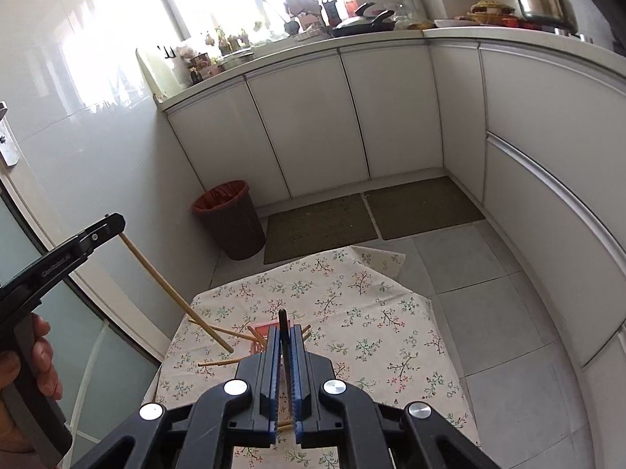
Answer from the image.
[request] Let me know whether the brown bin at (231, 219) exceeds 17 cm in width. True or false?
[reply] True
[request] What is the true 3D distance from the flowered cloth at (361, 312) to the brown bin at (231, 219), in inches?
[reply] 28.8 in
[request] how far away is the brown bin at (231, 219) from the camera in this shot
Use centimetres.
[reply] 109.5 cm
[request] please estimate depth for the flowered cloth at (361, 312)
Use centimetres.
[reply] 54.2 cm
